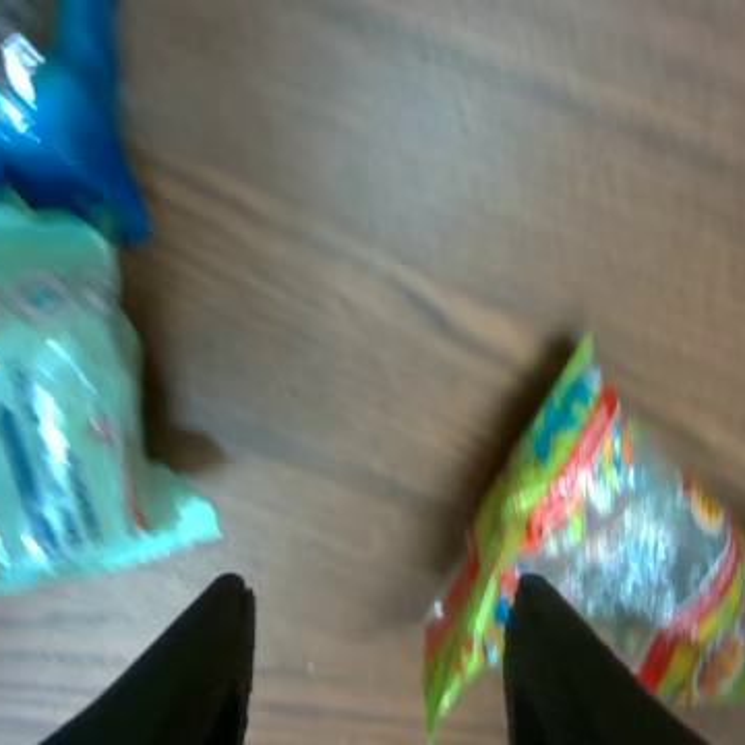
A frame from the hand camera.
Input: Which way do we move the blue Oreo pack to line it up with the gripper, right or left in the photo?
A: right B: left
Output: A
Input: Considering only vertical motion in the image, which direction moves the gripper away from the blue Oreo pack?
A: down B: up
Output: A
